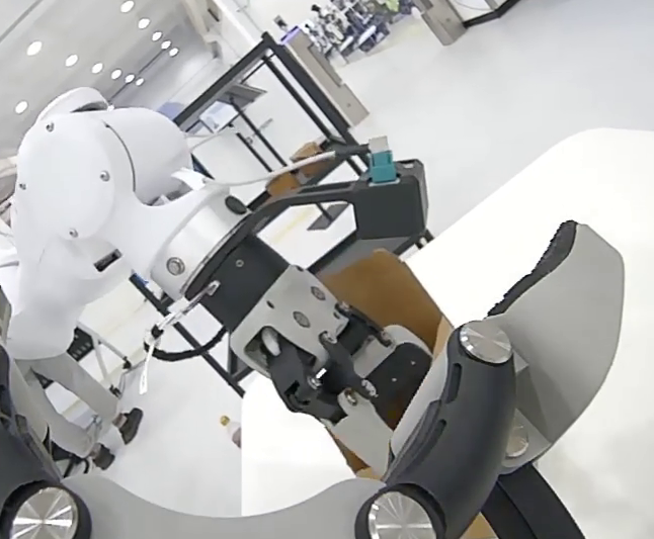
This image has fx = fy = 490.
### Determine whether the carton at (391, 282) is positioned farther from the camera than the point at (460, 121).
No.

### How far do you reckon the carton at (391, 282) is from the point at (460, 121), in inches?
Approx. 119.4 in.

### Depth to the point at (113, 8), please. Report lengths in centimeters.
Approx. 528.3 cm.

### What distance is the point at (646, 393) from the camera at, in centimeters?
Approx. 35.9 cm.

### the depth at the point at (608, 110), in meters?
Approx. 2.141 m.

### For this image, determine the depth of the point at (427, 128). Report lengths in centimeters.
Approx. 344.7 cm.

